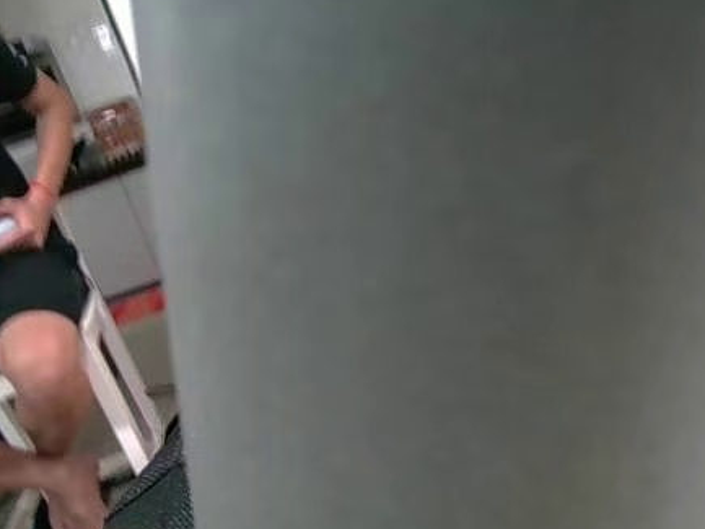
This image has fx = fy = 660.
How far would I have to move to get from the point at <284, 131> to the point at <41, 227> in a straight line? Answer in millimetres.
1185
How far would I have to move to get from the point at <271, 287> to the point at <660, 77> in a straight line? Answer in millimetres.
31
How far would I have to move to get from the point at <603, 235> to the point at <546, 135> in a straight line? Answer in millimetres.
8
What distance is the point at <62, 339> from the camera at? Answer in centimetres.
99.5
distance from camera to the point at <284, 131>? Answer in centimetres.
4.8
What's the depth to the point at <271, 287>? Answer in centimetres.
5.0
